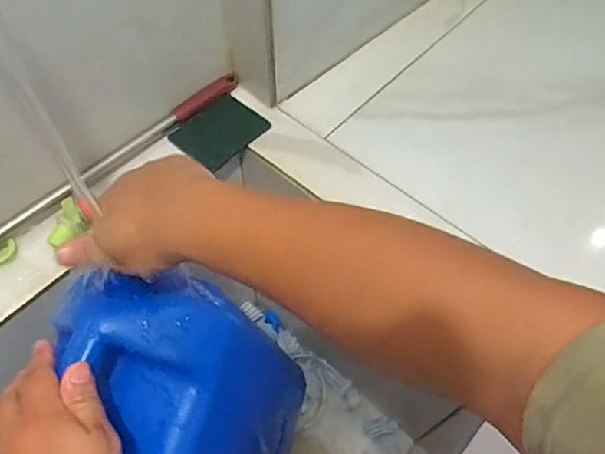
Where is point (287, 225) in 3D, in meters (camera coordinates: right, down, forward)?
(-0.008, -0.001, 0.310)

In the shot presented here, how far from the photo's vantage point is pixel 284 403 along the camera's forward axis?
637 mm

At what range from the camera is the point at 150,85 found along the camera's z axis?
62.0cm

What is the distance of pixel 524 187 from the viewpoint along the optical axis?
31.27 inches

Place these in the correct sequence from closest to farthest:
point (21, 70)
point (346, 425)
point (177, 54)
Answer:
point (21, 70) → point (177, 54) → point (346, 425)

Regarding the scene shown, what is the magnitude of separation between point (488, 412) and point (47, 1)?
478mm

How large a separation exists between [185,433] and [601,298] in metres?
0.33

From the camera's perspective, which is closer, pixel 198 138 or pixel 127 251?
pixel 127 251

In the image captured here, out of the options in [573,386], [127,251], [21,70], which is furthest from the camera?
[21,70]

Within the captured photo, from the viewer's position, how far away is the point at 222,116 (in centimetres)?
67.5

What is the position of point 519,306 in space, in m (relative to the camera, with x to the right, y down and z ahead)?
(0.103, 0.038, 0.254)

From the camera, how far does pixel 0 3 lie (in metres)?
0.44

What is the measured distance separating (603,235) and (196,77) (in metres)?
0.60

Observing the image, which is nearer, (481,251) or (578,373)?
(578,373)

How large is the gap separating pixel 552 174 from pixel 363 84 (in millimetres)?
304

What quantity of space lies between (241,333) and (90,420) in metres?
0.15

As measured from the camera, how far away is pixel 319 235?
30.3cm

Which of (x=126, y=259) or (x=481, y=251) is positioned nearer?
(x=481, y=251)

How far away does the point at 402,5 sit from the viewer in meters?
0.76

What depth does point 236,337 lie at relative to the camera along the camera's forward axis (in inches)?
18.61

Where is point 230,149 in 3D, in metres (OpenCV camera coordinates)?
(-0.088, -0.094, 0.653)

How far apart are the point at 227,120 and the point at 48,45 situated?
228 mm

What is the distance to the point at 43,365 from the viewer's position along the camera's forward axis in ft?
1.31
